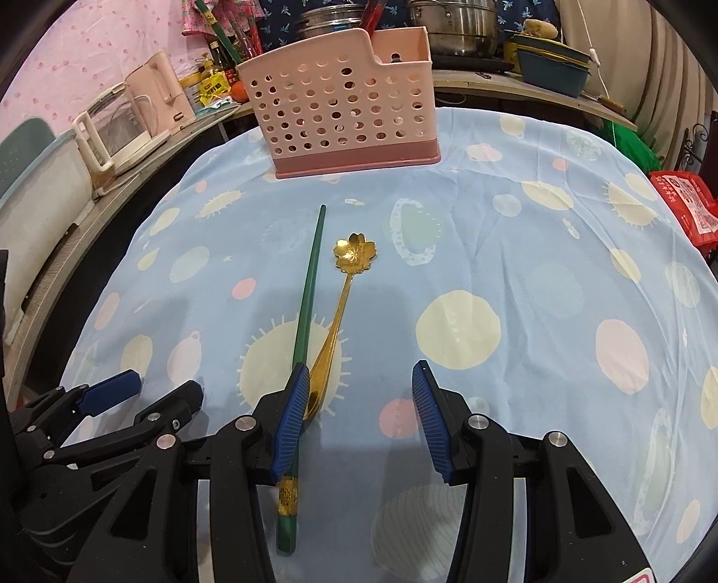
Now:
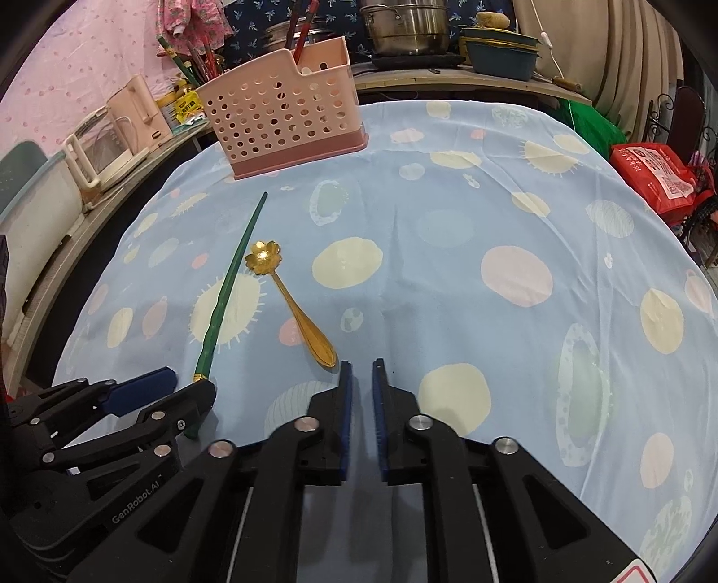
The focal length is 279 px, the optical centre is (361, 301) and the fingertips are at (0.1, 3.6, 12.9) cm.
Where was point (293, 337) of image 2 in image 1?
[399, 427]
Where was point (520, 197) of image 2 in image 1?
[617, 256]
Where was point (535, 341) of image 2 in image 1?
[634, 429]
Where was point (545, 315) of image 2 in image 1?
[642, 401]
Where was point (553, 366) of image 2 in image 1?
[644, 453]
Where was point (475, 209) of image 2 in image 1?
[581, 268]
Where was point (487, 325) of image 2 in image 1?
[602, 416]
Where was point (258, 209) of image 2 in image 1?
[320, 227]
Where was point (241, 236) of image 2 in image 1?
[305, 263]
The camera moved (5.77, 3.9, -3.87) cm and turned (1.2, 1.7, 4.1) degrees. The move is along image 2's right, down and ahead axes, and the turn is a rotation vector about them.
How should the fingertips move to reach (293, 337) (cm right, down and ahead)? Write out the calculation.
In image 1: (399, 427)
Lens distortion: small
With the camera's turn undone = (399, 427) rotated by (-1.2, -1.7, -4.1) degrees = (400, 431)
Shift in x = 400 - 293 = 107 px
Pixels from centre = 400 - 361 = 39 px
Depth = (focal length × move right - pixels from centre × move ahead) / shift = (279 × 5.77 - 39 × (-3.87)) / 107 = (1609.83 - (-150.93)) / 107 = 1760.76 / 107 = 16.5 cm
Right of the camera = (x - centre x) × depth / focal length = (293 - 361) × 16.5 / 279 = -4.0 cm
Down from the camera = (y - centre y) × depth / focal length = (337 - 301) × 16.5 / 279 = 2.1 cm
From the fingertips = (right, down, depth) - fingertips = (-4.0, 2.1, 16.5) - (0.1, 3.6, 12.9) = (-4.1, -1.5, 3.6) cm
Would closing now pinch that exact spot? no
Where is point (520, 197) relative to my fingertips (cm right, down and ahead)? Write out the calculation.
In image 1: (617, 256)
Lens distortion: too large to triangulate
Depth by eye ≈ 18.6 cm
Right of the camera ≈ 12.8 cm
Down from the camera ≈ -8.4 cm
From the fingertips = (right, down, depth) - fingertips = (12.8, -8.4, 18.6) - (0.1, 3.6, 12.9) = (12.7, -12.0, 5.7) cm
Would closing now pinch that exact spot? no
